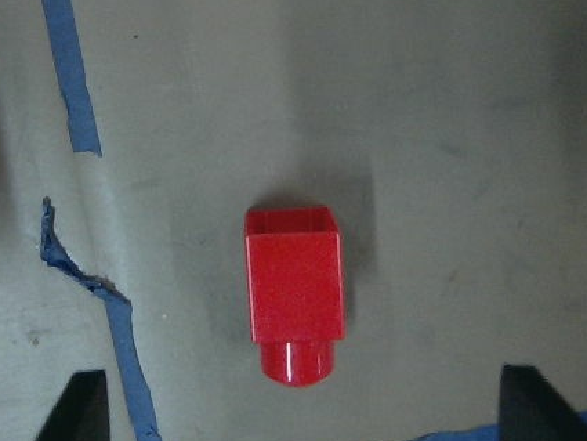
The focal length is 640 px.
| the red block at (294, 253) offset from the jaw tips along pointing direction | 4.9cm |
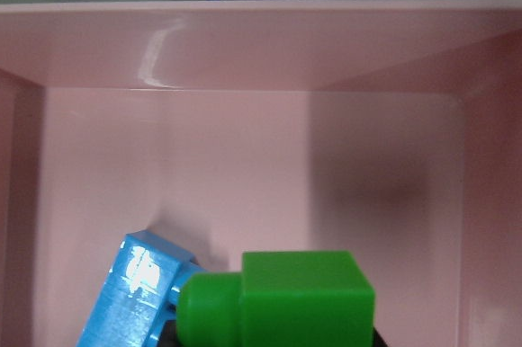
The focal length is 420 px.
| the blue block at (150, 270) offset from the jaw tips along pointing direction | 8.4cm |
